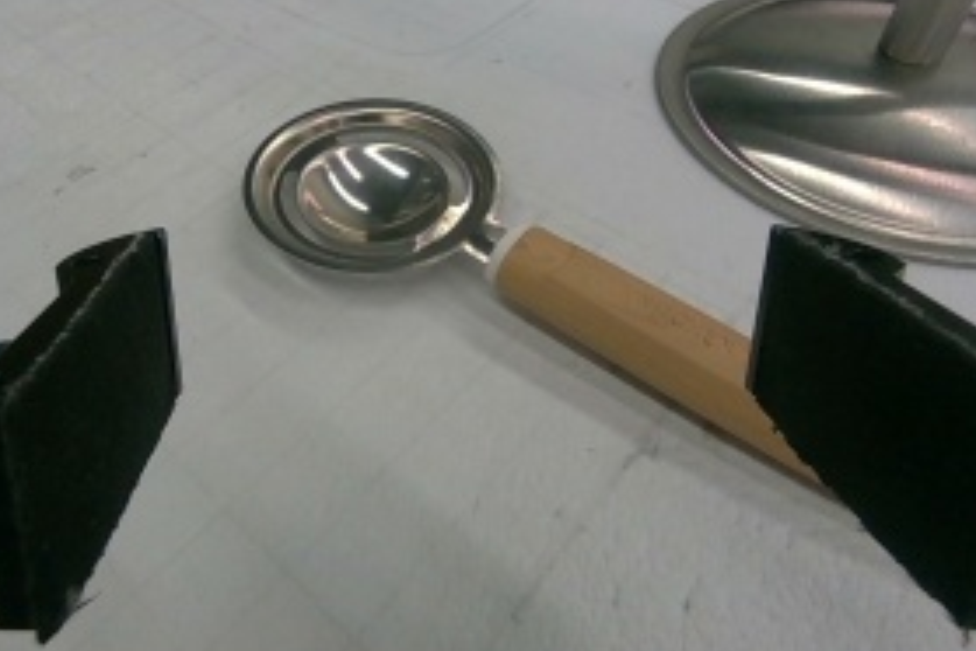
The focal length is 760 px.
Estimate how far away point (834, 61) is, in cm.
25.2
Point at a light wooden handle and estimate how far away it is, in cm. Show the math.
Pixel: (592, 302)
Opposite edges: (650, 384), (695, 309)
Apparent size = sqrt((695 - 650)^2 + (384 - 309)^2) = 87 px
Physical size: about 2.0 cm
Distance = focal length * physical size / apparent size = 760 * 2.0 / 87 = 17.5 cm
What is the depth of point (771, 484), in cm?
16.0
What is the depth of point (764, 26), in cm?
27.4
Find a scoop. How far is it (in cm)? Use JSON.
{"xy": [372, 176], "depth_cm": 22.3}
